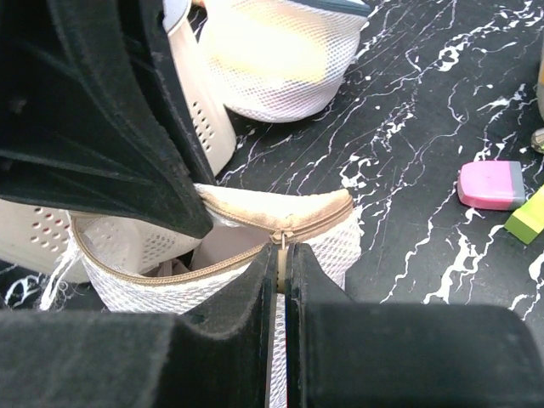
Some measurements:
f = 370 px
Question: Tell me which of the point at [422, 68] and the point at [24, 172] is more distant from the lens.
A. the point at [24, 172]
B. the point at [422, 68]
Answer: B

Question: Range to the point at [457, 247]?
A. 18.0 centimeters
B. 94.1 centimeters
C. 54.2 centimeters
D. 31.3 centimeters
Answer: D

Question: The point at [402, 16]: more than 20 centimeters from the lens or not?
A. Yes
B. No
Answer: A

